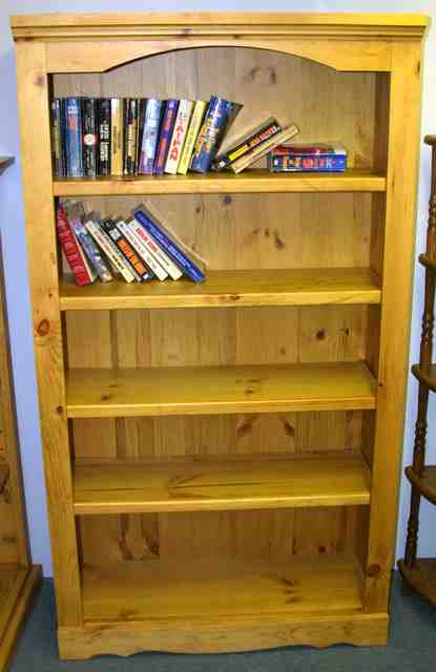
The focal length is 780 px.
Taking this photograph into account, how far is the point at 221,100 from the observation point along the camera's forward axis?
1.98m

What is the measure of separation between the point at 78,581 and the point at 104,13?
151 cm

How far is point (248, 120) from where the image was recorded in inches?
84.5

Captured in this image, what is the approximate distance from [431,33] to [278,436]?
4.05ft

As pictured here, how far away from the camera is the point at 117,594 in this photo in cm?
234

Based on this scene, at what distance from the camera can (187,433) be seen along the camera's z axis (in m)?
2.39

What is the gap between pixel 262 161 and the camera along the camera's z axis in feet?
7.14

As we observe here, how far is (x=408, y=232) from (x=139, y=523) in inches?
48.7

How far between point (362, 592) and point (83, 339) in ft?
3.63

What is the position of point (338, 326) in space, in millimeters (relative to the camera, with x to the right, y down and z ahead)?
(357, -29, 2314)

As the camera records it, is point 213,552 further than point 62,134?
Yes

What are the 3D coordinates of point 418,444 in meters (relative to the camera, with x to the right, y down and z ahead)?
(0.60, 0.33, 2.35)

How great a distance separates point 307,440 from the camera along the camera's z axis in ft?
7.93

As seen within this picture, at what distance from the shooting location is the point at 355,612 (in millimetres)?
2266

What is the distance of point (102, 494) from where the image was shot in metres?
2.18

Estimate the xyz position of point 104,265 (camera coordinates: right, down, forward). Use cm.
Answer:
(-30, -19, 210)

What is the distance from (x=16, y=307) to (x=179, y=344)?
499mm

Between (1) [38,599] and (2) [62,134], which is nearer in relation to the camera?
(2) [62,134]

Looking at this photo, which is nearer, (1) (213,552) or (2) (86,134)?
(2) (86,134)

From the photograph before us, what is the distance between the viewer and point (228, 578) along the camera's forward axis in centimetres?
240

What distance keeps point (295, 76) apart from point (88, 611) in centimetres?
163
